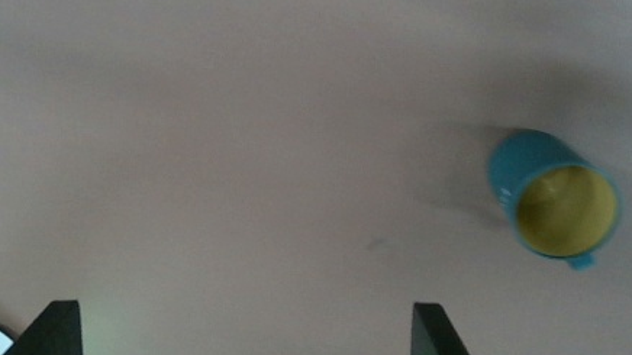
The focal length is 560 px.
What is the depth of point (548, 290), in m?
0.555
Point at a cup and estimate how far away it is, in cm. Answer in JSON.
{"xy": [577, 206], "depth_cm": 46.8}
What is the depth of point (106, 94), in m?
0.555
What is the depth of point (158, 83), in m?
0.546
